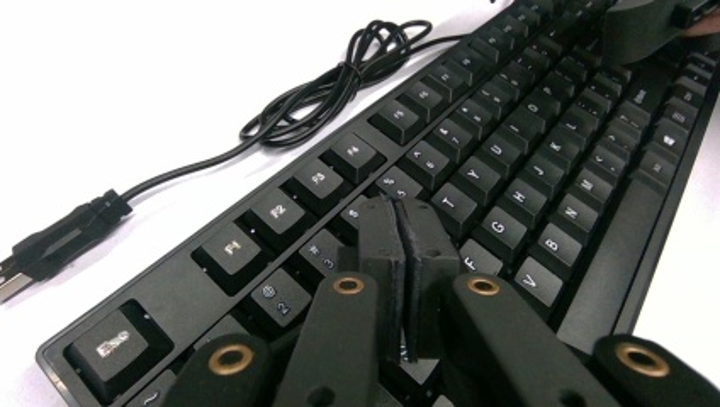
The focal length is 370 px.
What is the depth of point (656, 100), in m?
0.20
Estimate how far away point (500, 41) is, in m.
0.20
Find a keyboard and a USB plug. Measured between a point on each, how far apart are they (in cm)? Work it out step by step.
Keyboard: at (540, 141), depth ≈ 16.7 cm
USB plug: at (48, 250), depth ≈ 11.6 cm
Offset in the image plane ≈ 18.6 cm
Depth offset = 16.7 − 11.6 = 5.1 cm
Straight-line distance = √(offset in the image plane² + depth offset²) = √(18.6² + 5.1²) = 19.3 cm
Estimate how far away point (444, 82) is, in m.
0.17
